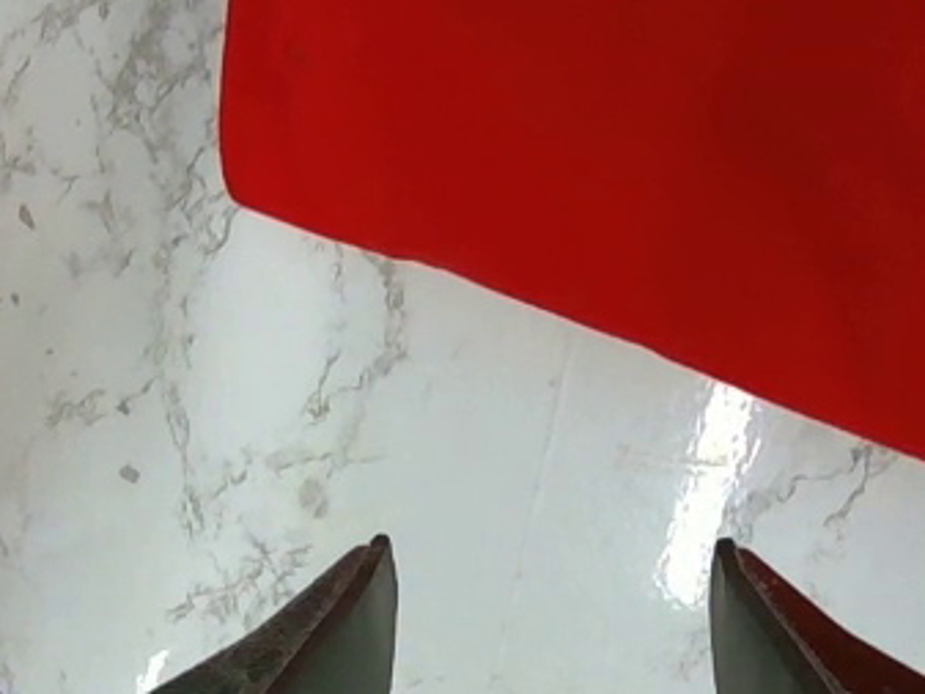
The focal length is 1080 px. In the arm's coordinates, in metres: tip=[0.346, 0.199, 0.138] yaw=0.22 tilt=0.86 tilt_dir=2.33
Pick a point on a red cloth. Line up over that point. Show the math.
Red cloth: pixel (802, 75)
Going straight down, the gripper lands at: (824, 434)
Gap right in the image ≈ -0.001 m
Gap up in the image ≈ 0.080 m
Image right, in the arm's axes = (cos(yaw), sin(yaw)) = (cos(0.22), sin(0.22)) = (0.976, 0.218)
Image up, in the arm's axes = (-sin(yaw), cos(yaw)) = (-0.218, 0.976)
Move = gap right × image right + gap up × image up = -0.001 × (0.976, 0.218) + 0.080 × (-0.218, 0.976) = (-0.018, 0.078) m
Target = tip + move = (0.346, 0.199) + (-0.018, 0.078) = (0.328, 0.277) m
Distance to move = √((-0.018)² + 0.078²) = 0.080 m
Lined up to begin with (within 0.02 m)? 0.080 ≥ 0.02, so no
